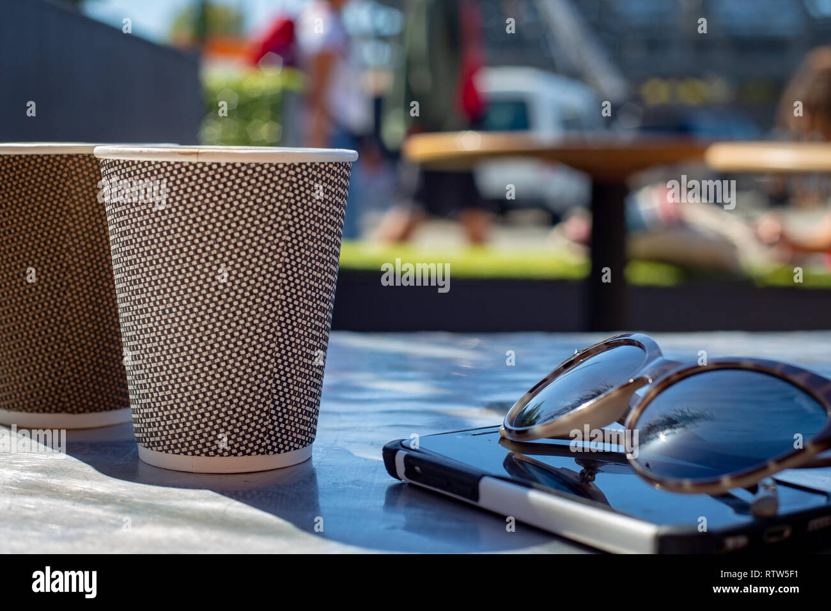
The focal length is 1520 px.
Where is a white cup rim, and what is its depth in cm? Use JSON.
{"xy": [227, 154], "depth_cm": 47.2}
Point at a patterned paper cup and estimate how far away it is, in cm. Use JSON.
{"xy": [225, 296], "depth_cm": 47.9}
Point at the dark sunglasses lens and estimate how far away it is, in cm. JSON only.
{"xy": [582, 384], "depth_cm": 48.3}
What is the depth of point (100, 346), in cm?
53.0
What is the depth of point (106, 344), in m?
0.531
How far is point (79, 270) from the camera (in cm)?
52.2
